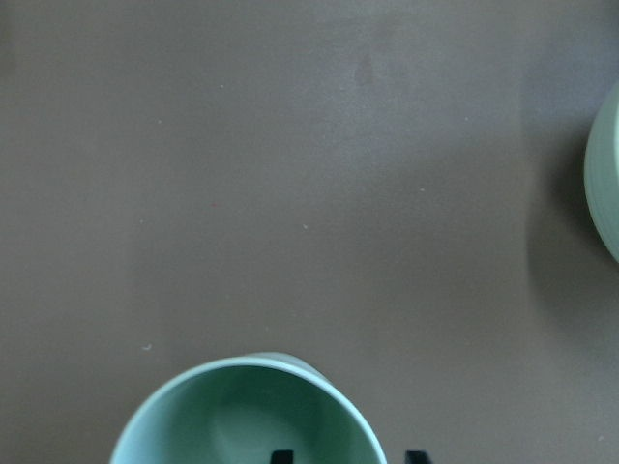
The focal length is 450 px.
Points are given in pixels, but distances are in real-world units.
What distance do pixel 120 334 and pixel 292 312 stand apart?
8.0 cm

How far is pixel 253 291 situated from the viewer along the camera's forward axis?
20.9cm

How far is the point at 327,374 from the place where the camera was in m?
0.20

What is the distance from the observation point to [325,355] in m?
0.21

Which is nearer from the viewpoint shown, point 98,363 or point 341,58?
point 98,363

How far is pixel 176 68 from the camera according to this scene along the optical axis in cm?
22.3

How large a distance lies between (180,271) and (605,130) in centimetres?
18.6

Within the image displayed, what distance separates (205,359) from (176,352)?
1.4cm

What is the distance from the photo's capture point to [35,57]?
223 millimetres

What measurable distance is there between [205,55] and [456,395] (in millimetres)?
203

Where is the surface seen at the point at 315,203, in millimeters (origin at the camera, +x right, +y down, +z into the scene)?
(2, -13, 215)

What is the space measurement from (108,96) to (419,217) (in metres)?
0.16

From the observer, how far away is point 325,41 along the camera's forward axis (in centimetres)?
22.5

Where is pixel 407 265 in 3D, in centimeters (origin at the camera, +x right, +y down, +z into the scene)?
(4.6, 1.6, 21.1)

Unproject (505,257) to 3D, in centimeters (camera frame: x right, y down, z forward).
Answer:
(9.2, 1.3, 21.2)

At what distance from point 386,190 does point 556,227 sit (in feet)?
0.27

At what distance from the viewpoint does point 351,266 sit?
0.21 metres

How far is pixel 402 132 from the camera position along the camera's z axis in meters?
0.22

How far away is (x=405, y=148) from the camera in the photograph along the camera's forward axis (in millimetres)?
219
